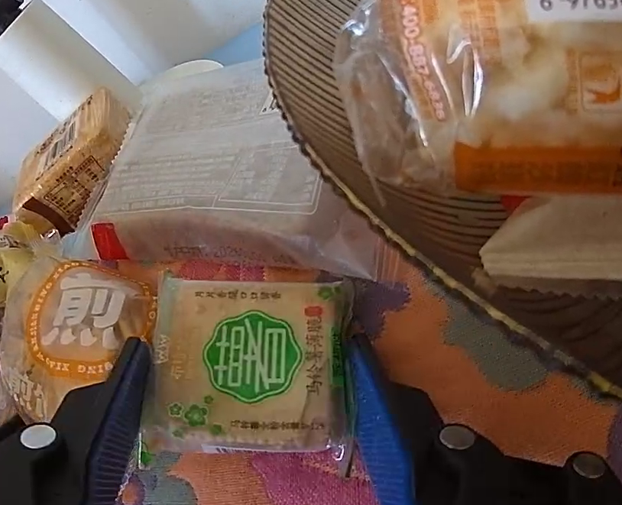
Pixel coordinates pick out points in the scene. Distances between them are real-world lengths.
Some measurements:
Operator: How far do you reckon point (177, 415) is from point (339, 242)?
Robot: Roughly 6.3 cm.
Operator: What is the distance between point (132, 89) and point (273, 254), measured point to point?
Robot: Roughly 18.7 cm.
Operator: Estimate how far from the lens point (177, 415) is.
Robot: Roughly 11.2 cm.
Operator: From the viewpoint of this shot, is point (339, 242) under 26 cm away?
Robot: Yes.
